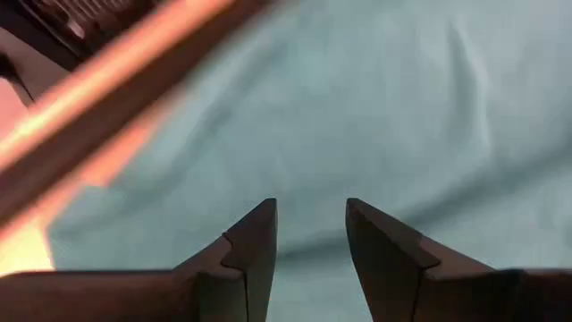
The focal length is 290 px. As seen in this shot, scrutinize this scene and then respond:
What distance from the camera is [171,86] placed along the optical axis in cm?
18.0

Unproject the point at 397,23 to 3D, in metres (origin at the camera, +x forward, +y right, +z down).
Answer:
(0.201, 0.076, -0.098)

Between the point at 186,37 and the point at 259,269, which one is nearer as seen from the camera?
the point at 259,269

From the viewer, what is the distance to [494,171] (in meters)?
0.189

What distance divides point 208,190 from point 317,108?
85 mm

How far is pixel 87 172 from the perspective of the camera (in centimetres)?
16.8

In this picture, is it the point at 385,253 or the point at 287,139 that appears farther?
the point at 287,139

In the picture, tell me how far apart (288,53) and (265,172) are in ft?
0.263

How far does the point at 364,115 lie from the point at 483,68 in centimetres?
9.6

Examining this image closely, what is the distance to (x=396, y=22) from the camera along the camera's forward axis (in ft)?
0.658

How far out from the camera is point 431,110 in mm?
192

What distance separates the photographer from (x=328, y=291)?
0.170m

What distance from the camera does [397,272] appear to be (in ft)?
0.226

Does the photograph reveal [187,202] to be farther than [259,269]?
Yes

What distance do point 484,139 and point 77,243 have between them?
0.855ft

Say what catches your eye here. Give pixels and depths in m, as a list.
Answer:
- cloth [311,215]: 0.176 m

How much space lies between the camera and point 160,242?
0.545 ft

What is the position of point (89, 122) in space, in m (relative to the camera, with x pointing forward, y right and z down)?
(0.168, -0.117, -0.025)
